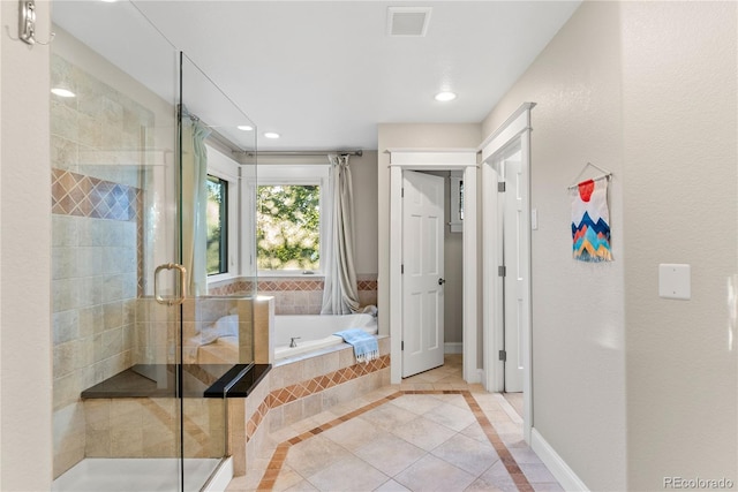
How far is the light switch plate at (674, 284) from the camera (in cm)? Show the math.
Opposite edges: (674, 263), (674, 299)
Actual size: about 12.5 cm
Apparent size = 299 - 263 = 36 px
Focal length: about 360 px
Distance from the camera = focal length * actual size / apparent size = 360 * 12.5 / 36 = 125.0 cm
